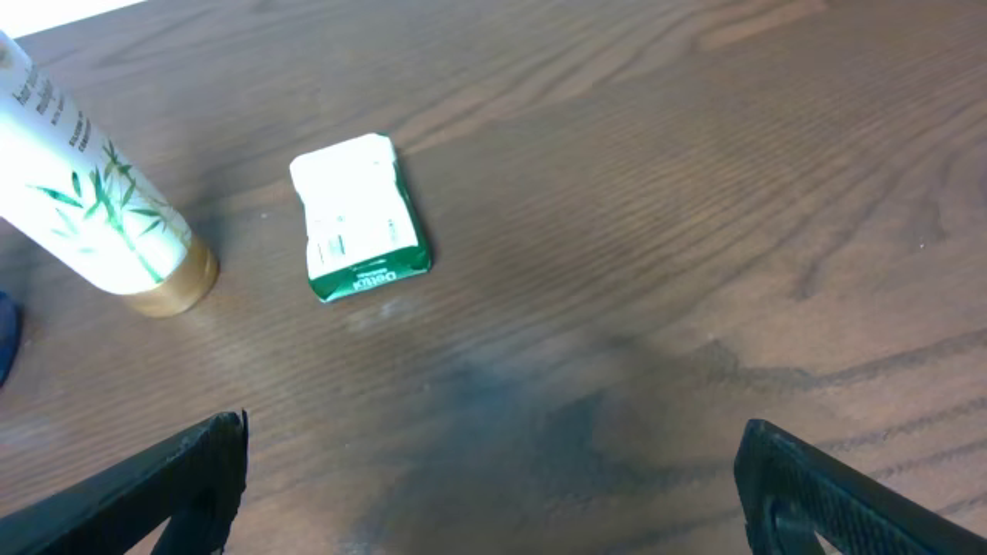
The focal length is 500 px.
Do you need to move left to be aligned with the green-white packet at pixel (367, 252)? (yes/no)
yes
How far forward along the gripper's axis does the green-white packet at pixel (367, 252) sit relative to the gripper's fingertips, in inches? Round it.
6
